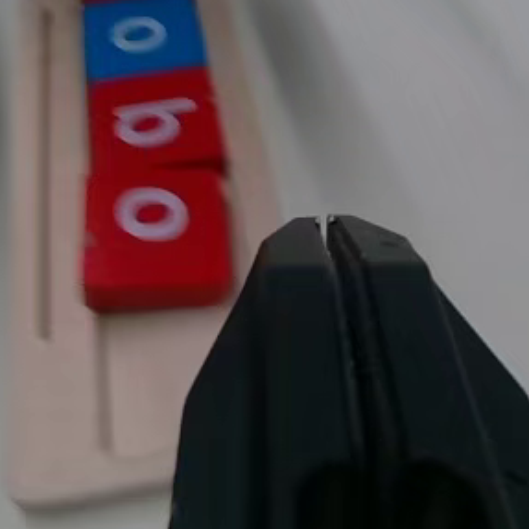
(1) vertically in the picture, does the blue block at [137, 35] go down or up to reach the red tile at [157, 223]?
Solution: Down
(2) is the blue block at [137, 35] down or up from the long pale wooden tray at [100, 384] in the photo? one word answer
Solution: Up
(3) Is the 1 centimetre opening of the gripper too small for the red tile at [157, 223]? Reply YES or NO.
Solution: YES
